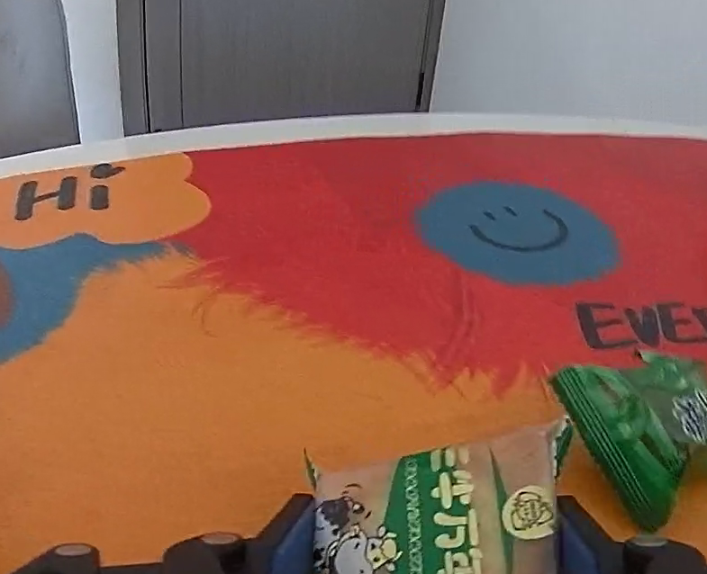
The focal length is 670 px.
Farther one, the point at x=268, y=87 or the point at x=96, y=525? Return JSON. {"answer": "point at x=268, y=87"}
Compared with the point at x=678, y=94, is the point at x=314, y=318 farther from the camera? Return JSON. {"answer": false}
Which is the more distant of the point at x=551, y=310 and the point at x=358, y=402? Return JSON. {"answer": "point at x=551, y=310"}
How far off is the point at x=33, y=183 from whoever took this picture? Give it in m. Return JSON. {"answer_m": 0.309}
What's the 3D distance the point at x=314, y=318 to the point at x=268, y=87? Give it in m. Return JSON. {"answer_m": 1.617}
